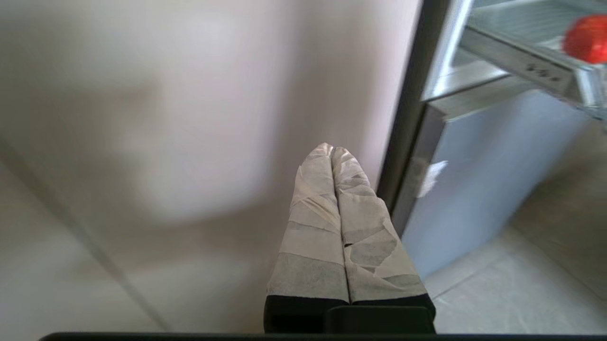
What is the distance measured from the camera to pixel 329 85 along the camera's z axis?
46.1 cm

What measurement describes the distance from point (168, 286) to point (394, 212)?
1.734 feet

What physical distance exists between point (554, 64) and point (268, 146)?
1.358 feet

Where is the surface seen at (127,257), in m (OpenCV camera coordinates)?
(-0.290, 0.142, 0.520)

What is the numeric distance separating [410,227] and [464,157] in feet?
0.69

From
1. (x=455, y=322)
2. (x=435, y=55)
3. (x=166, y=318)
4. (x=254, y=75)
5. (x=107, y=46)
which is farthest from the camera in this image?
(x=455, y=322)

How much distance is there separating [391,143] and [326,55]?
318 mm

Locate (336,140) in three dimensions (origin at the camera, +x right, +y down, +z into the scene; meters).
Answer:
(0.061, -0.057, 0.551)

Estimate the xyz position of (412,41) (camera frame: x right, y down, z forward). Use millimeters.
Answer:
(184, -218, 513)

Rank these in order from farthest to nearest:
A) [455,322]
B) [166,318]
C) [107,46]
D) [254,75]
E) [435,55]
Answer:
[455,322] > [166,318] > [435,55] > [254,75] > [107,46]

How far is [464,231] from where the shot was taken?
3.241 ft

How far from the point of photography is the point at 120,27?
11.82 inches

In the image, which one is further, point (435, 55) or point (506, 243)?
point (506, 243)

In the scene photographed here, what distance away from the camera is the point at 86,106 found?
33.5 centimetres

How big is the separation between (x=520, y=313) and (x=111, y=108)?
134.0cm

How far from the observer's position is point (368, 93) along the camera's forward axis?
51.0cm

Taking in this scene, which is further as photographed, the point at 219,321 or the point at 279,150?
the point at 219,321

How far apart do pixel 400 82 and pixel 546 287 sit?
3.680ft

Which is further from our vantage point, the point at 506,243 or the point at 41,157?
the point at 506,243

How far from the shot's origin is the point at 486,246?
124.6cm

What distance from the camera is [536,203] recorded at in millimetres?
1402

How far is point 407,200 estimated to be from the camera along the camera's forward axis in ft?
2.28

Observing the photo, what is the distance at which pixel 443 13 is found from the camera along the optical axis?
1.487 feet
